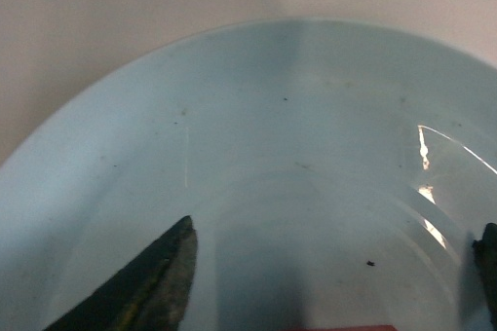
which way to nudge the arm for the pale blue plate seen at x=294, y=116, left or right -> Looks like left.
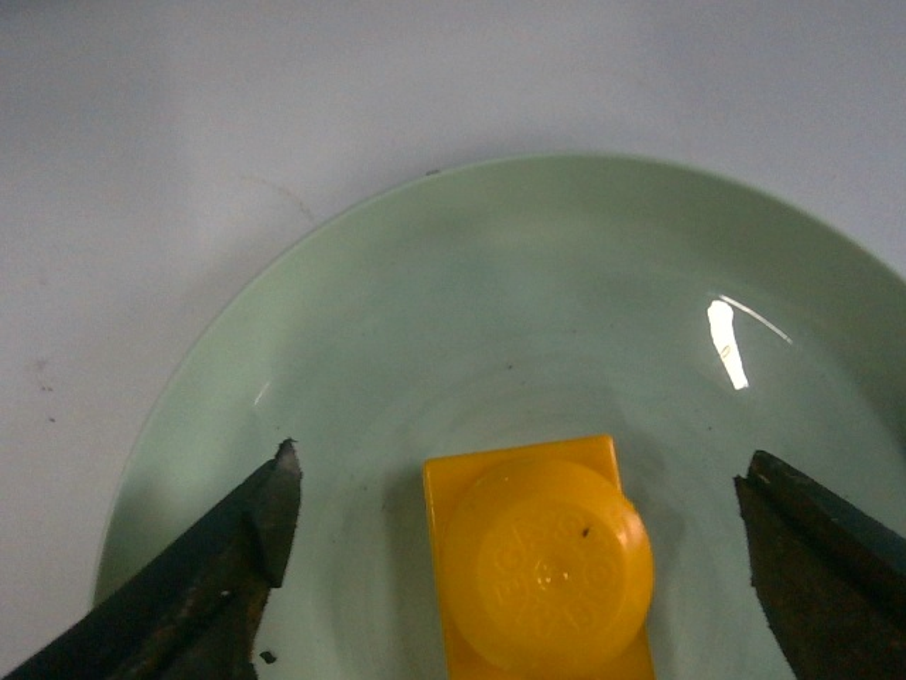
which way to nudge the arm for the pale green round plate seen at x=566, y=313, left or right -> Looks like right.
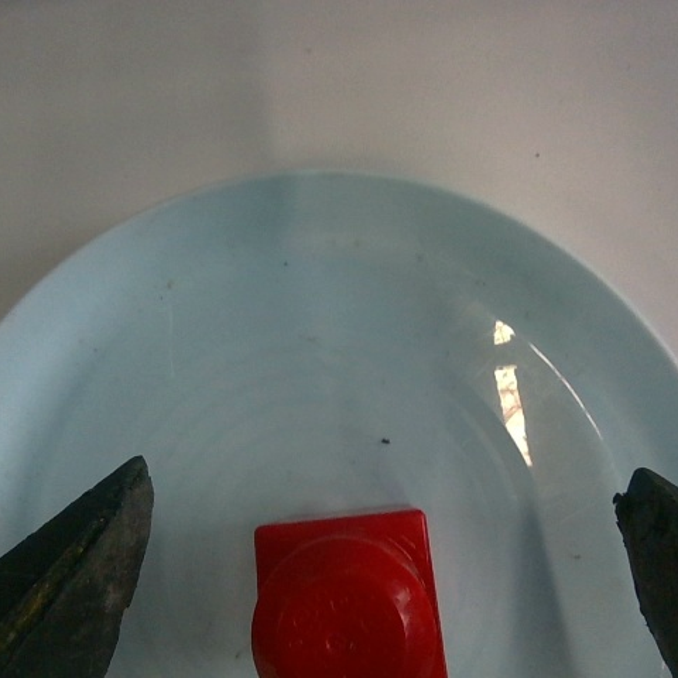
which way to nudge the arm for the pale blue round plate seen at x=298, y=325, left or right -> Looks like left.
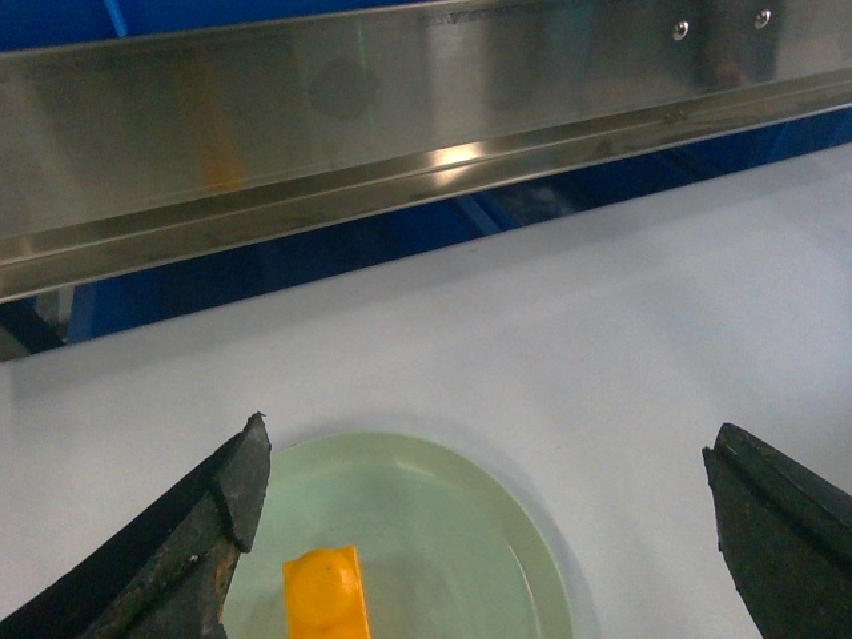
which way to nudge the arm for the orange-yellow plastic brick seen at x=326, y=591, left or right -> Looks like left.
